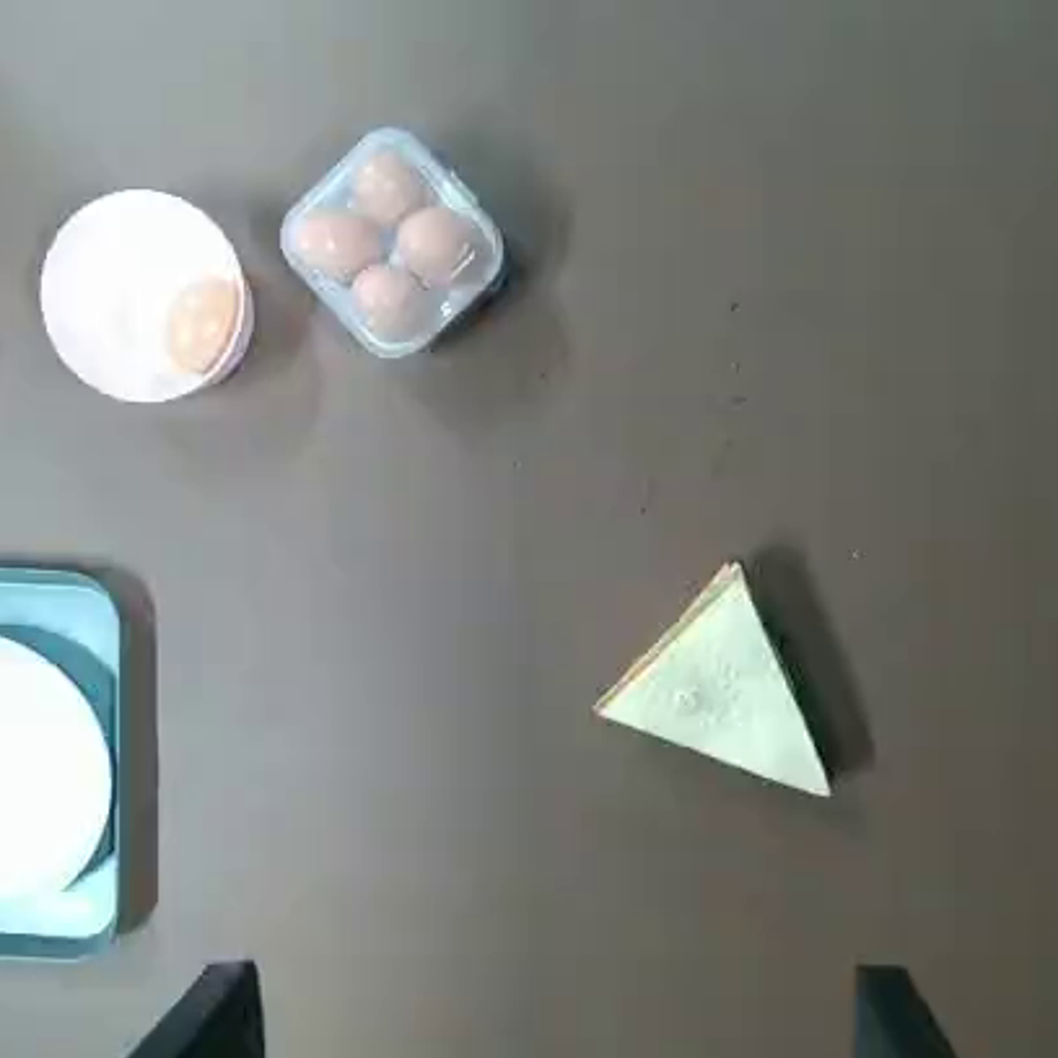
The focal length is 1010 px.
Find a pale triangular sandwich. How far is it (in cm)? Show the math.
Position in the image: (711, 693)
Edge pixels: (664, 635), (828, 786)
Span in pixels = √((828 - 664)² + (786 - 635)²) = 223 px
Real span ≈ 13.1 cm
Distance = focal length · real span / span in pixels = 1010 · 13.1 / 223 = 59.3 cm
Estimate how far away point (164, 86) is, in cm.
59.9
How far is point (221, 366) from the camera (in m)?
0.58
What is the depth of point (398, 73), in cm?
59.6
